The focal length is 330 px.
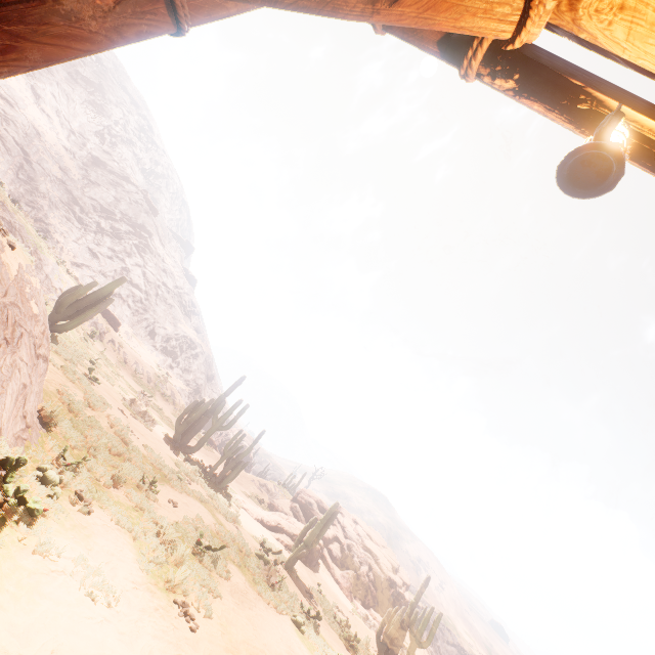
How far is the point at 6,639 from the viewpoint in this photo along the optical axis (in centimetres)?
284

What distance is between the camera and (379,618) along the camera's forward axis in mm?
21375

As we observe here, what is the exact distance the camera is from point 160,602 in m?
5.12

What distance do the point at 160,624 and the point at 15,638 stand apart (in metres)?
2.27

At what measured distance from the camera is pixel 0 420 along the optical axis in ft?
14.4

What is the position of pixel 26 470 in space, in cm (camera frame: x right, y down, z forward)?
(-471, 223, 512)

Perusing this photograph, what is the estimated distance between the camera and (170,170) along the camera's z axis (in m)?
78.6

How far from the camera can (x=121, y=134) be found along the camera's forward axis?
64500 mm

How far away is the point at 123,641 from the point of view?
3.91 m

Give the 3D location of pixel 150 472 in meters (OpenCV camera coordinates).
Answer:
(-5.44, 4.46, 10.09)

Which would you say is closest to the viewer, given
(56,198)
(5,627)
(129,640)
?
(5,627)

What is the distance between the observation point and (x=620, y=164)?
4.27 feet

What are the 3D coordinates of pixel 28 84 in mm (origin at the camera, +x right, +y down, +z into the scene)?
(-40790, -33120, 44625)

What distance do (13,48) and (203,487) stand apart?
645 inches

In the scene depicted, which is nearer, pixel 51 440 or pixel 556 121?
pixel 556 121

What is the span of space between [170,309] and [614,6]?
5638 centimetres

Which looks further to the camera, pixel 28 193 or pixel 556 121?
pixel 28 193

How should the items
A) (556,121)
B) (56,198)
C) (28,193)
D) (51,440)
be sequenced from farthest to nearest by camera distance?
(56,198)
(28,193)
(51,440)
(556,121)

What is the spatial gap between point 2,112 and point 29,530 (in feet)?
168

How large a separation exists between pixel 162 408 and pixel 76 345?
385 inches

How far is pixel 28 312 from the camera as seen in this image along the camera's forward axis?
5.40m

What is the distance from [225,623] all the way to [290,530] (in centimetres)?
1637
